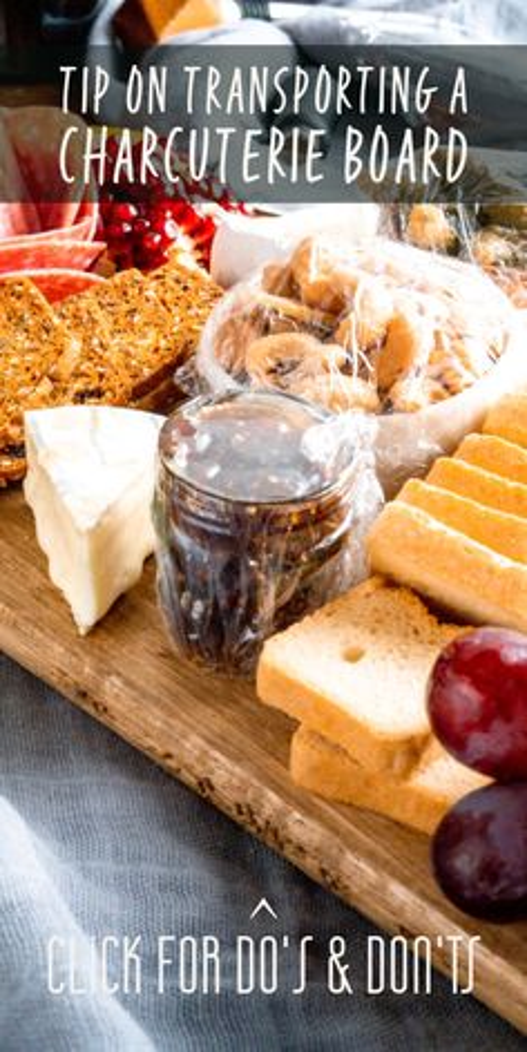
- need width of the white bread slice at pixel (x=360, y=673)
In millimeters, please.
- 48 millimetres
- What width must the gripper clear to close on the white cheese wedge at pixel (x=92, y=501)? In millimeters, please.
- 36 millimetres
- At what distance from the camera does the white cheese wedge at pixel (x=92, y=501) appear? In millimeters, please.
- 668 millimetres
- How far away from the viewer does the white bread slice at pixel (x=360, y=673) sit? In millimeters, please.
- 623 millimetres
